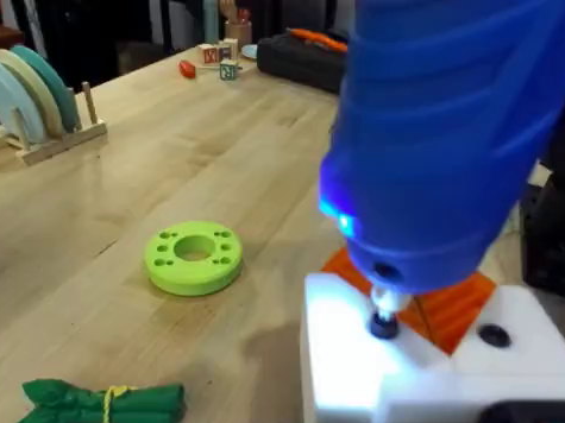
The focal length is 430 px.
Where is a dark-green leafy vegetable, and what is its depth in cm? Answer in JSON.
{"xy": [100, 402], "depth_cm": 27.7}
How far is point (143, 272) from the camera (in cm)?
39.8
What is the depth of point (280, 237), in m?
0.45
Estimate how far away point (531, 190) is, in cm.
53.5
